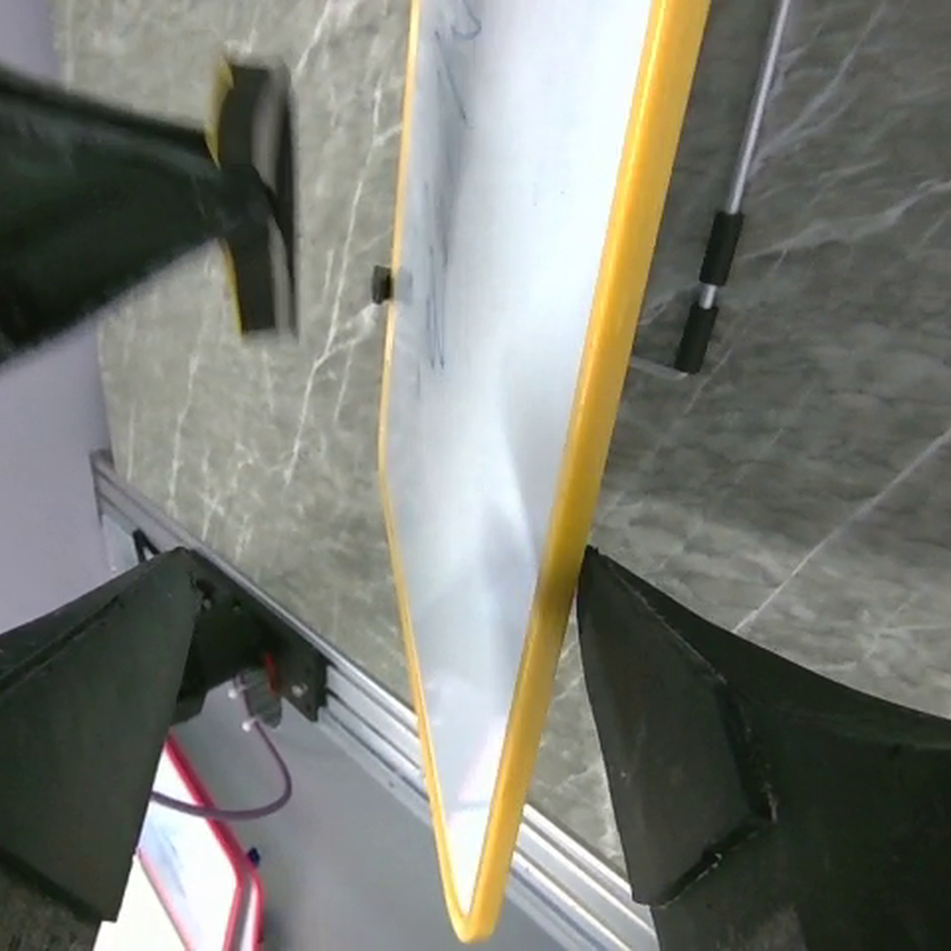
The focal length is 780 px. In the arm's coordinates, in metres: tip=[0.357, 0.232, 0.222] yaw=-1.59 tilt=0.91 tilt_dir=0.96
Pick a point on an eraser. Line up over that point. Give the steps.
Eraser: at (266, 290)
Going straight down, the gripper lands at: (503, 512)
Offset right in the picture ≈ -0.093 m
Offset up in the picture ≈ 0.035 m
Picture right, in the arm's axes = (cos(yaw), sin(yaw)) = (cos(-1.59), sin(-1.59)) = (-0.019, -1.000)
Picture up, in the arm's axes = (-sin(yaw), cos(yaw)) = (1.000, -0.019)
Move = offset right × picture right + offset up × picture up = -0.093 × (-0.019, -1.000) + 0.035 × (1.000, -0.019) = (0.037, 0.092) m
Target = tip + move = (0.357, 0.232) + (0.037, 0.092) = (0.394, 0.324) m
Distance to move = √(0.037² + 0.092²) = 0.099 m
Lined up before moving (within 0.02 m)? 0.099 ≥ 0.02, so no
